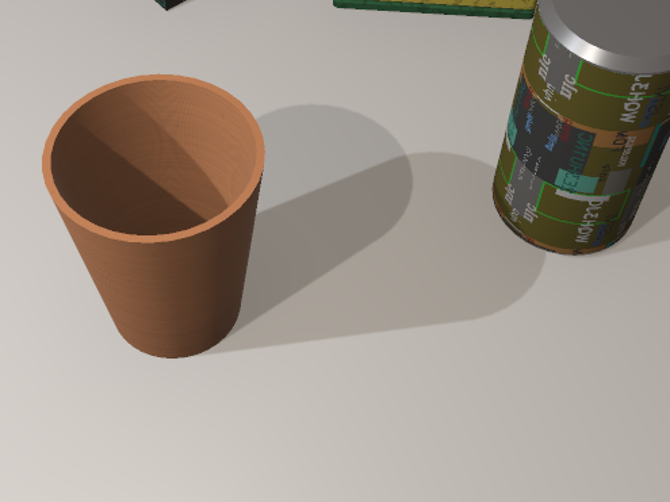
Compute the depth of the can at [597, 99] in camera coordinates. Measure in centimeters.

The camera sees the can at [597, 99] at a depth of 40.4cm.

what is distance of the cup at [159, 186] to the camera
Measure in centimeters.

The cup at [159, 186] has a depth from the camera of 44.6cm.

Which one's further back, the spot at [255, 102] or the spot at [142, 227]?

In terms of distance to the camera, between the spot at [255, 102] and the spot at [142, 227] the larger belongs to the spot at [255, 102].

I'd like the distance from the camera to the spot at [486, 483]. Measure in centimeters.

The spot at [486, 483] sits 42.3cm from the camera.

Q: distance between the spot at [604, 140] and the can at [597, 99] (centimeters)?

A string stretched from the spot at [604, 140] to the can at [597, 99] would measure 2.2cm.

